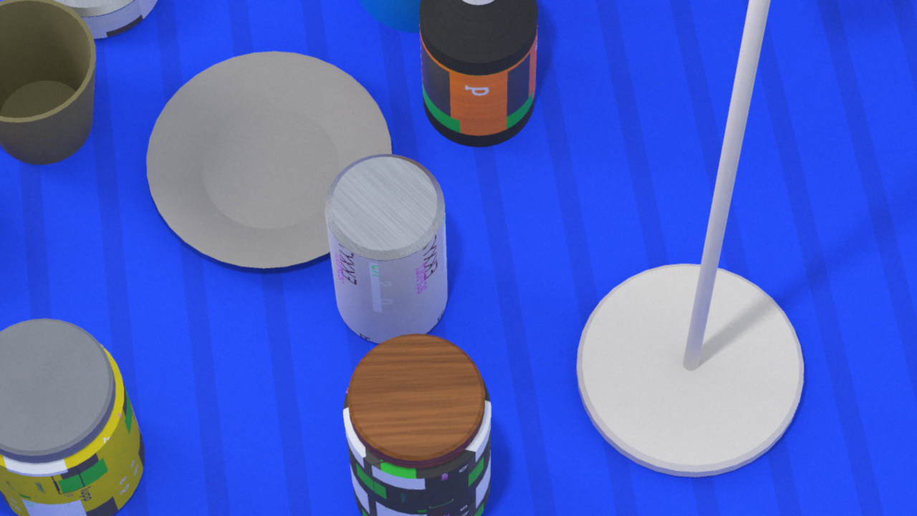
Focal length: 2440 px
What's the z-distance of the can at <387, 246> from the camera (feet)? Number only.

4

What's the z-distance of the jar at <418, 430> from the camera (feet)? Number only.

4

What's the z-distance of the point at <32, 159> from the camera (feet)? Number only.

5

What's the z-distance of the plate at <260, 155> from the camera (feet)? Number only.

5

